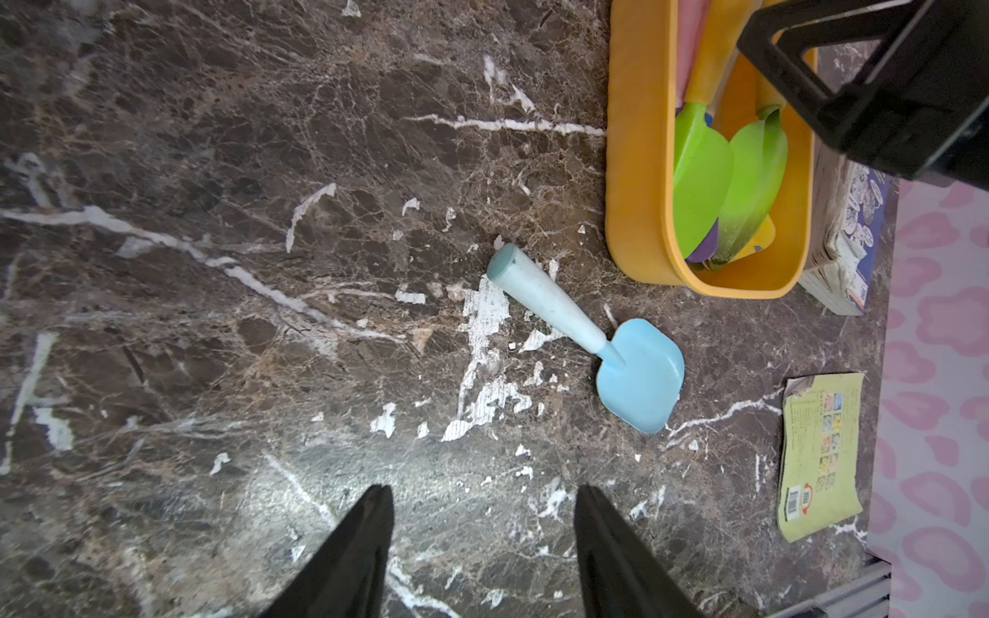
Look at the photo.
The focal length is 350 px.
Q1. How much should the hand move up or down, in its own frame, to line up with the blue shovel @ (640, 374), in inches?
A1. 3.1 in down

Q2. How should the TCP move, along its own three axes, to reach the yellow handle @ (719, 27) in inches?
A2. 6.1 in to the right, 5.5 in up, 8.6 in forward

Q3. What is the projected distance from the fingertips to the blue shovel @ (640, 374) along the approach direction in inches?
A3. 6.2 in

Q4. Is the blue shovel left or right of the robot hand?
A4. right

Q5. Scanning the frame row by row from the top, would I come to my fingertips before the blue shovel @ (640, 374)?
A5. no

